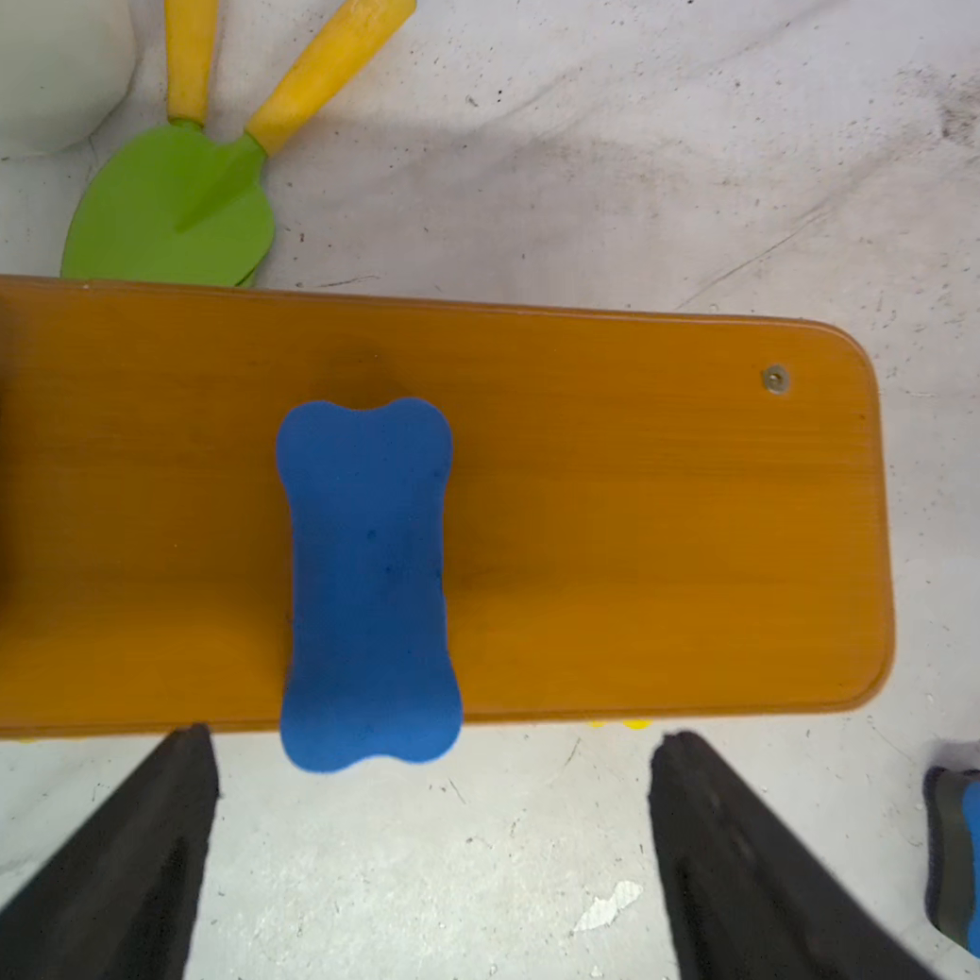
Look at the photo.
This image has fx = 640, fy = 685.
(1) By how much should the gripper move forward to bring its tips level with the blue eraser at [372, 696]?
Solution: Around 2.8 cm forward.
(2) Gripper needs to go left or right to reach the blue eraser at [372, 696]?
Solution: Left, that's it.
